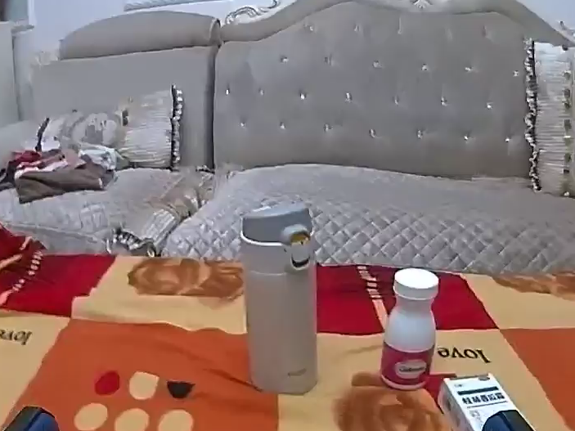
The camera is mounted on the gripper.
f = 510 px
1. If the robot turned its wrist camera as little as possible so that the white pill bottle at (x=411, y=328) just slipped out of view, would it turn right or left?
left
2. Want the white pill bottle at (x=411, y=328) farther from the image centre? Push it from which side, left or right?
left
